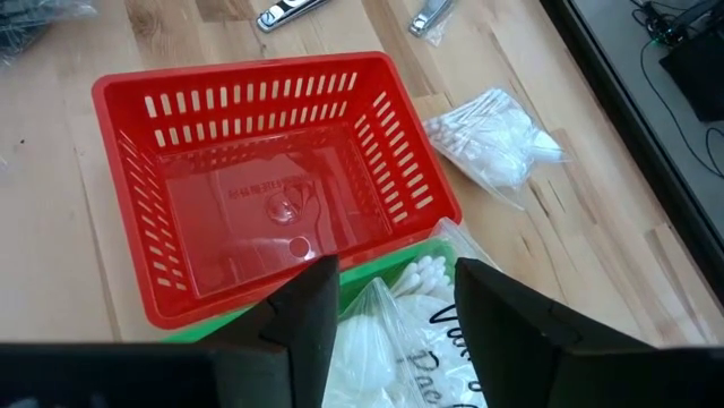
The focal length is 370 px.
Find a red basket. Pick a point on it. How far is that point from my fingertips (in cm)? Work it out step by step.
Where the fingertips would meet: at (397, 268), depth ≈ 10.9 cm
Red basket: at (275, 170), depth ≈ 23.1 cm
Forward = object depth - fingertip depth = 23.1 - 10.9 = 12.2 cm
Right of the fingertips ≈ -6.5 cm
Down from the fingertips ≈ -4.1 cm
Total distance = √(forward² + right² + down²) = √(12.2² + (-6.5)² + (-4.1)²) = 14.4 cm
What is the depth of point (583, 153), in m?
0.34
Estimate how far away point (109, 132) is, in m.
0.15
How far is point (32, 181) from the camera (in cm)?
18.6
